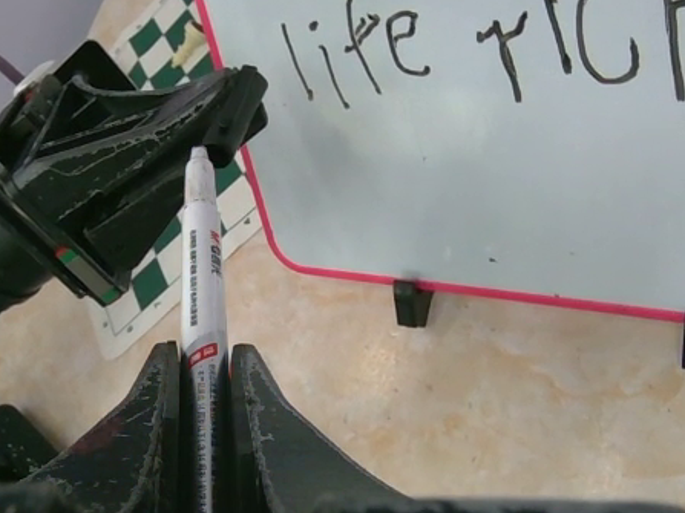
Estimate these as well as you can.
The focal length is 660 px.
camera depth of pixel (379, 307) = 45.7 centimetres
camera depth of pixel (106, 328) = 58.8 centimetres
camera depth of pixel (264, 170) = 44.2 centimetres
